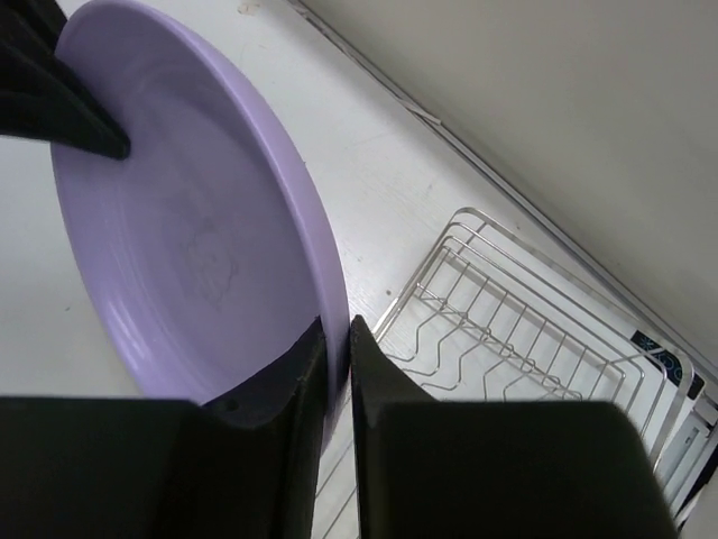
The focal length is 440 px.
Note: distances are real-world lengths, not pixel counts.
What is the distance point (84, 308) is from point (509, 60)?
562 millimetres

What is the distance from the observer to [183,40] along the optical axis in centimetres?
13.3

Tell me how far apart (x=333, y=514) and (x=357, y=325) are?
431mm

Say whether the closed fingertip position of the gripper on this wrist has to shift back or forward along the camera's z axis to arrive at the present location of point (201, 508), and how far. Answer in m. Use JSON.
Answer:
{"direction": "back", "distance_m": 0.102}

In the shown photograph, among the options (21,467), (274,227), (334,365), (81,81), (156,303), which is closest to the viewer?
(21,467)

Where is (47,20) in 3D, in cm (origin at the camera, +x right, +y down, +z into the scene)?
(-12.7, -10.4, 17.8)

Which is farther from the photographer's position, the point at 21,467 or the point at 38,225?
the point at 38,225

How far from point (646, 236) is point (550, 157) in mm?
146

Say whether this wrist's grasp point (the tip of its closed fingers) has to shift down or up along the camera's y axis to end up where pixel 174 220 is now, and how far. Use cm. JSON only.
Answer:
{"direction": "up", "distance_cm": 4.3}

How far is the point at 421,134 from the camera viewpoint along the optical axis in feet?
2.03

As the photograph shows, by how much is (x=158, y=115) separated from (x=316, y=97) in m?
0.47

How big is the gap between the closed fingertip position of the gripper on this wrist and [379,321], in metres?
0.40

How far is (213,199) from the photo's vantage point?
0.18 meters

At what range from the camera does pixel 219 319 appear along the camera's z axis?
21.1cm

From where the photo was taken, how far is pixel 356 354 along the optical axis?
0.358ft

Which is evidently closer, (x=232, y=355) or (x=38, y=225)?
(x=232, y=355)

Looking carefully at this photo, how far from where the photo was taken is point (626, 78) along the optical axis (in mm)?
406

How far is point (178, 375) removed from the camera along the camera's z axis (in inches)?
9.28

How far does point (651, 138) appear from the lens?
1.407ft

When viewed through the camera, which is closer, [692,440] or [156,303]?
[156,303]

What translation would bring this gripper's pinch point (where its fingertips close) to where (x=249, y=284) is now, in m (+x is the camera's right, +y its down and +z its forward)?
(-0.040, -0.013, 0.037)

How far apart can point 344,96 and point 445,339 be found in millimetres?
366

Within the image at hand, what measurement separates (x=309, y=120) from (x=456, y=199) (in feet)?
0.75

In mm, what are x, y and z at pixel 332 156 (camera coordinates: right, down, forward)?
(-36, -162, 596)

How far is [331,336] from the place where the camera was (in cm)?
12.1

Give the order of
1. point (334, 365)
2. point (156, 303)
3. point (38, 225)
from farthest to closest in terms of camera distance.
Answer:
1. point (38, 225)
2. point (156, 303)
3. point (334, 365)

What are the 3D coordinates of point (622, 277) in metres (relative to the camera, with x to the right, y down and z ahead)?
(0.357, 0.002, 0.593)
